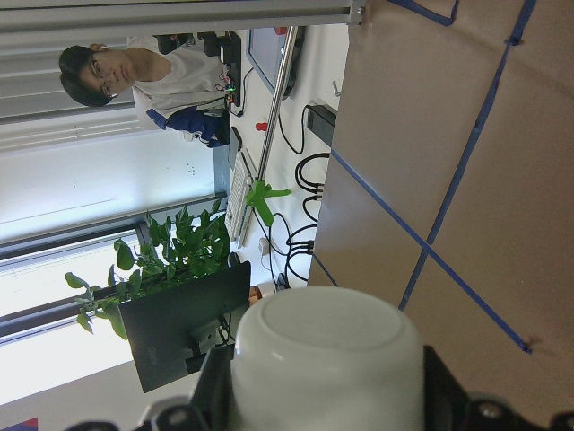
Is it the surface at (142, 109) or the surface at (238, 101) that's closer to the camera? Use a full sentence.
In this photo, of the surface at (142, 109) and the surface at (238, 101), the one closer to the camera is the surface at (238, 101).
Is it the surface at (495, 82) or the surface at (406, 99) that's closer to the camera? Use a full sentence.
In this photo, of the surface at (495, 82) and the surface at (406, 99), the one closer to the camera is the surface at (495, 82).
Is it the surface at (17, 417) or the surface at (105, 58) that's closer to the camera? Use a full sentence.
In this photo, of the surface at (17, 417) and the surface at (105, 58), the one closer to the camera is the surface at (105, 58).
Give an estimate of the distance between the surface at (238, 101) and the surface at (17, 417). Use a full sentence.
The vector from the surface at (238, 101) to the surface at (17, 417) has a length of 7.1 ft.
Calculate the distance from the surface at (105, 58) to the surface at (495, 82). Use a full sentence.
Measured point to point, the surface at (105, 58) and the surface at (495, 82) are 4.2 ft apart.
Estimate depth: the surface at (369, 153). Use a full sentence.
The image puts the surface at (369, 153) at a depth of 1.9 ft.
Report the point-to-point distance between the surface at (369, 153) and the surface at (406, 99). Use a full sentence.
A straight line from the surface at (369, 153) to the surface at (406, 99) would be 0.3 ft long.
